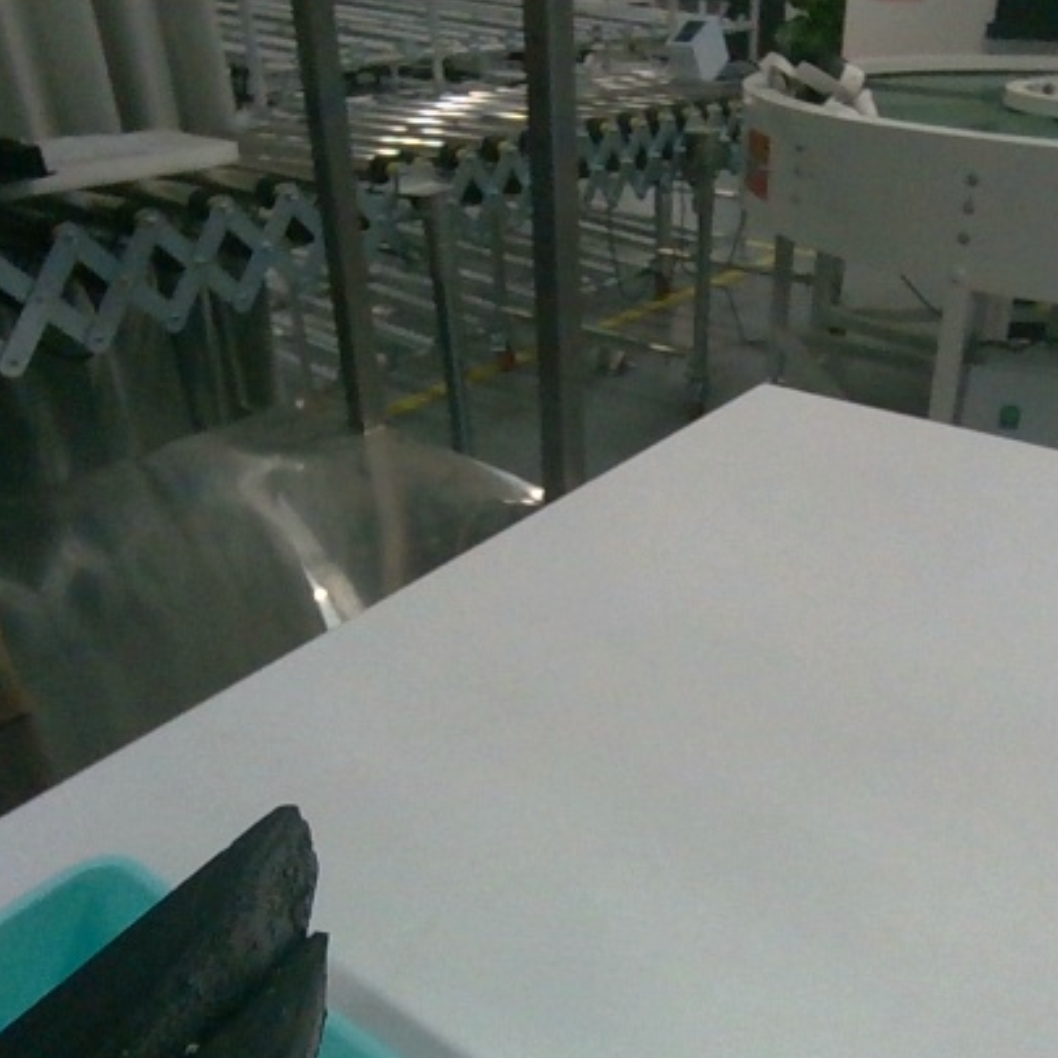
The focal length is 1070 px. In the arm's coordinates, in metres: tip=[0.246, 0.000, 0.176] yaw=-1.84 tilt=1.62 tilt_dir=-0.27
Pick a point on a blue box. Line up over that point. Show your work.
Blue box: pixel (6, 972)
Going straight down, the gripper lands: below the picture
Offset right in the picture ~ -0.190 m
Offset up in the picture ~ 0.132 m
Picture right, in the arm's axes = (cos(yaw), sin(yaw)) = (cos(-1.84), sin(-1.84)) = (-0.266, -0.964)
Picture up, in the arm's axes = (-sin(yaw), cos(yaw)) = (0.964, -0.266)
Move = offset right * picture right + offset up * picture up = -0.190 * (-0.266, -0.964) + 0.132 * (0.964, -0.266) = (0.178, 0.148) m
Target = tip + move = (0.246, 0.000) + (0.178, 0.148) = (0.424, 0.148) m
Length of the move = sqrt(0.178**2 + 0.148**2) = 0.231 m
Lined up before the move (within 0.02 m)? 0.231 >= 0.02, so no
